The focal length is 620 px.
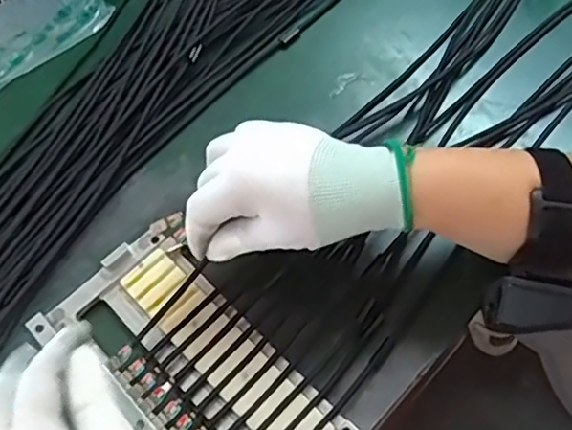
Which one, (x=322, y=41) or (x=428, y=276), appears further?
(x=322, y=41)

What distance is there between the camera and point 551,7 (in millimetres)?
541

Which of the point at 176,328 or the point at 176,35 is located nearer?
the point at 176,328

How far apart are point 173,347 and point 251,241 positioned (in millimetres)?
88

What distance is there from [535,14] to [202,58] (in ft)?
0.99

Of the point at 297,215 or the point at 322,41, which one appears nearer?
the point at 297,215

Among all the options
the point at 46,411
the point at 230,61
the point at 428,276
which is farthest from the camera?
the point at 230,61

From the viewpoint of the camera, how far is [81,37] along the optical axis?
1.836ft

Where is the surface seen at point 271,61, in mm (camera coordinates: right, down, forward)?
(-12, -131, 521)

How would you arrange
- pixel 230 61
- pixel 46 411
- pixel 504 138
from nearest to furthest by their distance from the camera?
1. pixel 46 411
2. pixel 504 138
3. pixel 230 61

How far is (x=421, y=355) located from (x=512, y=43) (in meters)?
0.30

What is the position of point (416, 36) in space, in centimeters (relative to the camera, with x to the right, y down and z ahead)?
(11.2, -15.3, 51.3)

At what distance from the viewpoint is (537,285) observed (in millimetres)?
344

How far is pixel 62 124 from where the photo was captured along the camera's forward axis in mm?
501

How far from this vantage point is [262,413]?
1.251ft

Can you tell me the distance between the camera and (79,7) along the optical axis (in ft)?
1.88

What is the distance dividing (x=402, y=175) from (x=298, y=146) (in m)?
0.07

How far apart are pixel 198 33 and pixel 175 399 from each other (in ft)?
0.97

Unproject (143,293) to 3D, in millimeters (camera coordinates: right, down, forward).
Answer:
(-92, 50, 428)

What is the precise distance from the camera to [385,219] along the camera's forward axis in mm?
345

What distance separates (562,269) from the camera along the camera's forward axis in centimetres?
34.5

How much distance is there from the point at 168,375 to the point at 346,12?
0.33 meters

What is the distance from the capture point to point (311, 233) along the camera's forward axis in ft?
1.17
